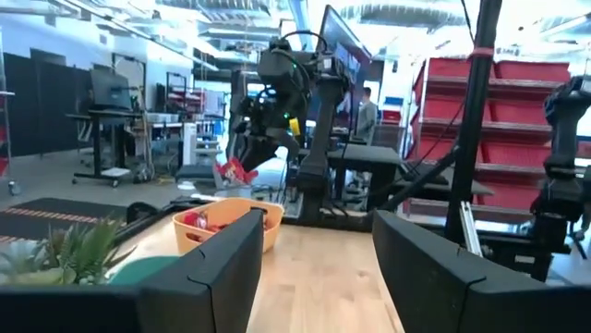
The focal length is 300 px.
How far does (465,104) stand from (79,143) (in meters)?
5.601

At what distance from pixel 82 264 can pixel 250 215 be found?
14.03 inches

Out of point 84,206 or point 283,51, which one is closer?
point 283,51

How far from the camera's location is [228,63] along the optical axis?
5077 mm

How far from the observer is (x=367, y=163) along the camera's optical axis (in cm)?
119.6

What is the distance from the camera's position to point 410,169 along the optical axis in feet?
4.141

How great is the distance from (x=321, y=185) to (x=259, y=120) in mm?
304

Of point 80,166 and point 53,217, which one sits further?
point 80,166

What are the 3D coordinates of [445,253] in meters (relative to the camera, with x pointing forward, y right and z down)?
(0.070, 0.035, 0.020)

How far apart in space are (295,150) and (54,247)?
0.346 meters

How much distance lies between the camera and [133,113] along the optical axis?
391.3cm

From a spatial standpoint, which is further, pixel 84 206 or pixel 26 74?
pixel 26 74

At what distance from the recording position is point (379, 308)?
17.76 inches

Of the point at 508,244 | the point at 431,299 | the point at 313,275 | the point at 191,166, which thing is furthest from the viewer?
the point at 191,166

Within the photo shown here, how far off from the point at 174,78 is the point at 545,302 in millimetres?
5450

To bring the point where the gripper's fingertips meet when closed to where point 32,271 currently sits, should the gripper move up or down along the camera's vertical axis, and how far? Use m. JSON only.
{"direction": "down", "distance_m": 0.094}

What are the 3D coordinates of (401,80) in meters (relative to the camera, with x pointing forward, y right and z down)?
(4.615, 1.595, -1.364)

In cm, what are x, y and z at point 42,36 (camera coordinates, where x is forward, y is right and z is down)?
(411.7, -354.3, -184.0)

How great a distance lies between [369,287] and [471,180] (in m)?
0.426

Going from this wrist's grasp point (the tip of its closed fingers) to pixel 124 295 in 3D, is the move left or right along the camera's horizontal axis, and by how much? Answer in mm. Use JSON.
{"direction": "left", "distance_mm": 30}

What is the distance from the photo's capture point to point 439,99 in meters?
2.685

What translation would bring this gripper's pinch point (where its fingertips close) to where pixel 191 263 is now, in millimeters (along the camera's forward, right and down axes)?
(-46, -33, 1)

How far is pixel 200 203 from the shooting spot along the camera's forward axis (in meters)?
0.843

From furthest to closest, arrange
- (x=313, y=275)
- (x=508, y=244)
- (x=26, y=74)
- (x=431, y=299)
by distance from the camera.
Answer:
(x=26, y=74)
(x=508, y=244)
(x=313, y=275)
(x=431, y=299)

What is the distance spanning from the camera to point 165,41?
5016mm

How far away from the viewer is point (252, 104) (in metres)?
0.500

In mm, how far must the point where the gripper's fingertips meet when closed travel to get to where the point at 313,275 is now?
457
